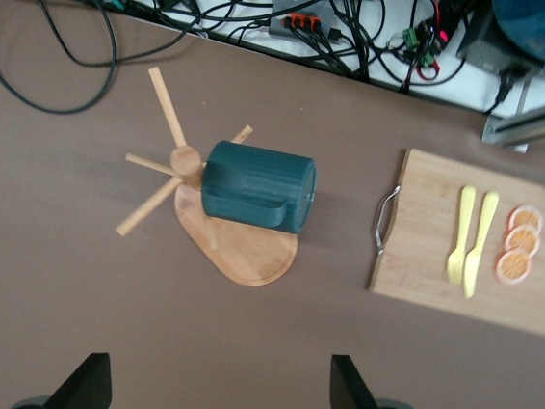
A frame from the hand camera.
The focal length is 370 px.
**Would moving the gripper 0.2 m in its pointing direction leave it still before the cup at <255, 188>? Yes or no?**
No

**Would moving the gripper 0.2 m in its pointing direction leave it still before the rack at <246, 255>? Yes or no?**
Yes

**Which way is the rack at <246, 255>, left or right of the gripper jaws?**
Right

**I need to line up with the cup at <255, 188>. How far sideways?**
Right: 0.020 m

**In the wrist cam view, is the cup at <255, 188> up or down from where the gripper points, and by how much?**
Up: 0.089 m

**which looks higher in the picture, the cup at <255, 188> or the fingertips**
The cup at <255, 188>

